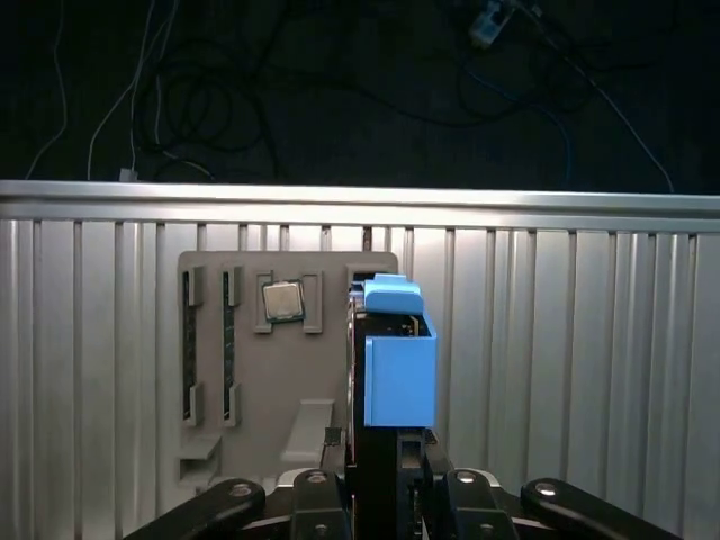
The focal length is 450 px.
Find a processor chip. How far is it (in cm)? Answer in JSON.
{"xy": [284, 303], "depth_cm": 40.9}
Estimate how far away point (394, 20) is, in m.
1.241
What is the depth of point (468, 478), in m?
0.112
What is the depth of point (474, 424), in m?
0.434
